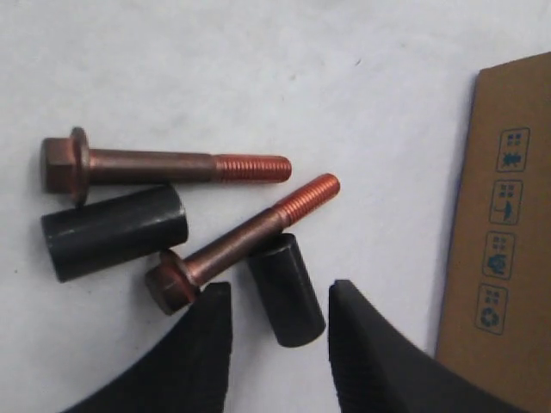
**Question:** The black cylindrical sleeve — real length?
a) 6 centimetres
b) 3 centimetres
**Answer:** b

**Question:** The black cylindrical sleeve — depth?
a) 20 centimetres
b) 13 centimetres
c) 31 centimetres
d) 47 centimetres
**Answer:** b

